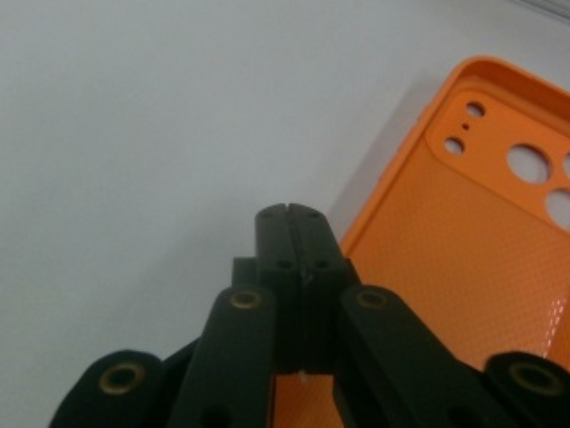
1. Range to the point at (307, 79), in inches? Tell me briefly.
Seen from the camera, the point at (307, 79) lies at a depth of 6 inches.
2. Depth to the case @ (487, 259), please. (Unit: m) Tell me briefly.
The z-distance from the camera to the case @ (487, 259) is 0.13 meters.
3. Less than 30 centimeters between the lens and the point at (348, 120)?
Yes.
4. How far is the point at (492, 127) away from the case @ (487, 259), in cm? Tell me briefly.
Straight-line distance, the point at (492, 127) to the case @ (487, 259): 5 centimeters.
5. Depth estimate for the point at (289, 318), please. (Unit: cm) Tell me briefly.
The depth of the point at (289, 318) is 6 centimeters.
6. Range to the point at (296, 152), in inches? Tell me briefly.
Relative to the camera, the point at (296, 152) sits at a depth of 5 inches.
